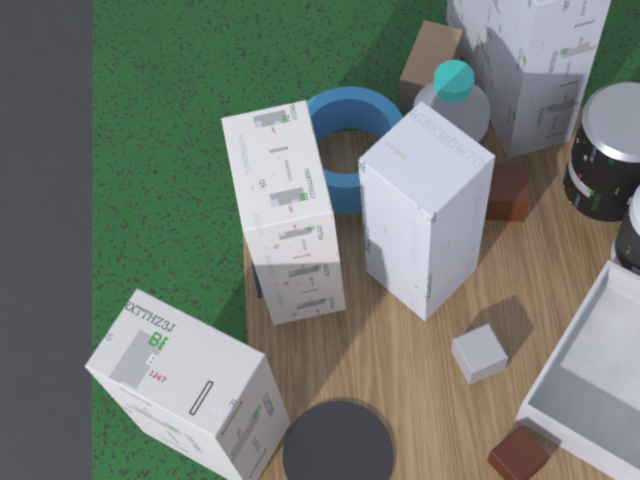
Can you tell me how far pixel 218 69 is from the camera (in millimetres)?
946

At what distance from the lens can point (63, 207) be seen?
1803 millimetres

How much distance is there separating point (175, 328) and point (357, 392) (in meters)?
0.202

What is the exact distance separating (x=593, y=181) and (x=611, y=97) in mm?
69

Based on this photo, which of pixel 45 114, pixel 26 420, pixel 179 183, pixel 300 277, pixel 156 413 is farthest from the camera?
pixel 45 114

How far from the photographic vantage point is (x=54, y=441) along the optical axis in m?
1.611

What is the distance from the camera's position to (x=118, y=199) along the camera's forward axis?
0.891 m

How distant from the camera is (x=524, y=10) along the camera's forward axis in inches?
28.28

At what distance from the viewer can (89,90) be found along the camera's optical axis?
1914mm

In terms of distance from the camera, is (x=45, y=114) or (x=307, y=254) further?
(x=45, y=114)

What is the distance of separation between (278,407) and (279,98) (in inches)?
12.71

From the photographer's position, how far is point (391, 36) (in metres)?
0.948

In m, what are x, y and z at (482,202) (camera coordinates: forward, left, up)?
(0.716, -0.118, 0.027)

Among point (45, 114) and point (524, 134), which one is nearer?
point (524, 134)

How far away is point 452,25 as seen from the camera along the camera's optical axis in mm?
933

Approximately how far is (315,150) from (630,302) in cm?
30.6

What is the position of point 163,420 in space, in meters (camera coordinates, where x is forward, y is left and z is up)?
(0.673, 0.107, -0.123)
